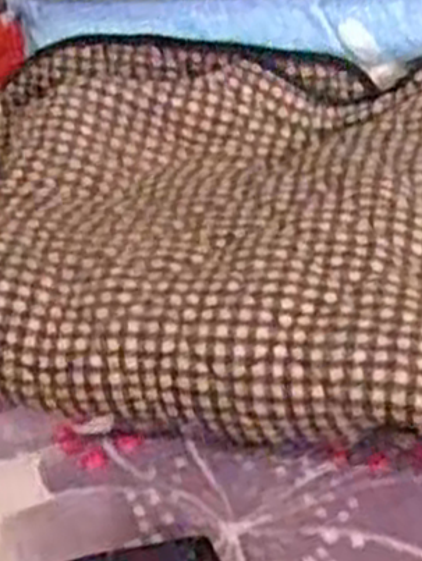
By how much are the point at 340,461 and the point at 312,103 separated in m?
0.262

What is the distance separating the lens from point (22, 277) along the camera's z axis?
0.630m

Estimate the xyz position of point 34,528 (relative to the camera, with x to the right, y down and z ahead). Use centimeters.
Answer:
(-9.2, 12.9, 61.4)

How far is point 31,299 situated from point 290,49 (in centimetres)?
26.2

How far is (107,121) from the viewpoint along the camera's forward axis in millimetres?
723

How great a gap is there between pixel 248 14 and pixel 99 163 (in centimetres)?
14.4

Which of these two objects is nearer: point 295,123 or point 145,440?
point 145,440

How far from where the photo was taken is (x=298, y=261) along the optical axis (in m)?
0.595

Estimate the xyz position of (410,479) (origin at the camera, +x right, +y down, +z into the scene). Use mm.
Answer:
(100, 99, 576)

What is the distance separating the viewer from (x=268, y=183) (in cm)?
67.4

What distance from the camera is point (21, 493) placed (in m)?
0.627

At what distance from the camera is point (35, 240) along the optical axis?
64.8 cm

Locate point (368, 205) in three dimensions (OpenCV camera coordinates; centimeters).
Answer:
(8.8, -4.2, 62.6)

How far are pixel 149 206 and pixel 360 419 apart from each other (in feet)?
0.666

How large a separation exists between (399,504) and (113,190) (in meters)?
0.272

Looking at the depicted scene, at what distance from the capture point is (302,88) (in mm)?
747

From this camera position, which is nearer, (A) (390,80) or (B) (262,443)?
(B) (262,443)

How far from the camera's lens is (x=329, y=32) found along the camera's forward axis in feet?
2.445

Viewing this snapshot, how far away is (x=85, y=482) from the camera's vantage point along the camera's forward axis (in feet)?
2.037

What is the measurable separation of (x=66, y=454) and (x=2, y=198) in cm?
16.7
